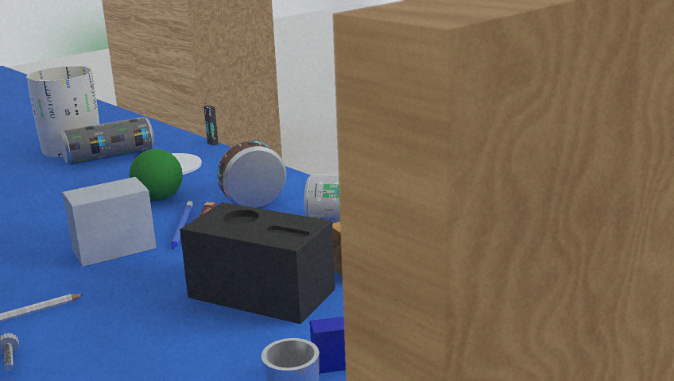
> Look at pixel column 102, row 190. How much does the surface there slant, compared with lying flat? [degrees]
about 0°
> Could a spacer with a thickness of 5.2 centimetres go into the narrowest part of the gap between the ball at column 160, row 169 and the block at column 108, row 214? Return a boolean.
true
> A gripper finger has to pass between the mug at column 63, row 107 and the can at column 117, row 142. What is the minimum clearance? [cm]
about 0.6 centimetres
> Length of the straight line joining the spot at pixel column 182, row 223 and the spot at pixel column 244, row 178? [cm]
about 9.6 centimetres
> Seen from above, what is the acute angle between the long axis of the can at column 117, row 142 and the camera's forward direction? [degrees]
about 62°
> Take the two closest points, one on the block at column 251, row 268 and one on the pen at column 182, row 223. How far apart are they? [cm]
about 8.1 centimetres
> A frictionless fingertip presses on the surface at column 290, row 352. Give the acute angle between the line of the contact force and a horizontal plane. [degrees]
about 3°
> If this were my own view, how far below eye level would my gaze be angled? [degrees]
about 22°
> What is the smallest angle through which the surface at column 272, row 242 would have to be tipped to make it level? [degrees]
about 2°
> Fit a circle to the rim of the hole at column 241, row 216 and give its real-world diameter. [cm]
about 3.7 centimetres
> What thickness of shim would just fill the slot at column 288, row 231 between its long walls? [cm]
about 1.4 centimetres
